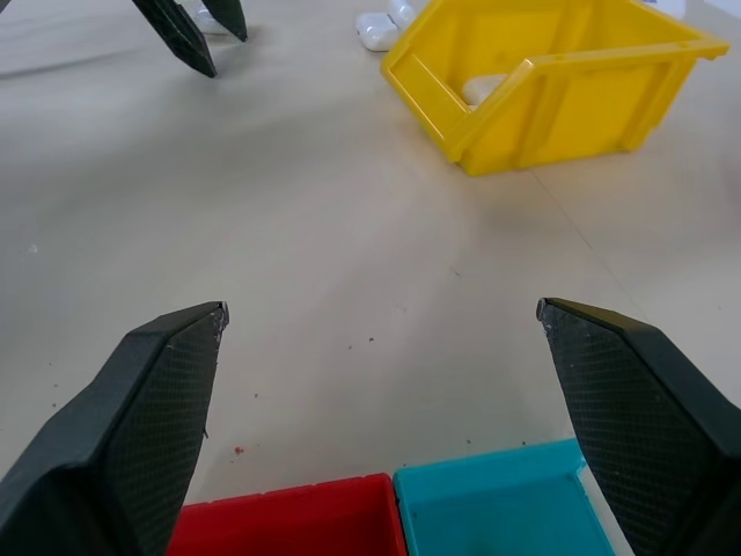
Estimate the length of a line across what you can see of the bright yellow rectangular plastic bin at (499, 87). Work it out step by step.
True size: about 17.9 cm
Edges: (395, 87), (680, 87)
Size in the image = 680 - 395 = 285 px
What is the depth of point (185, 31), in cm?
32.3
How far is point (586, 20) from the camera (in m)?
0.35
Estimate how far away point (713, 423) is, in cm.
5.9
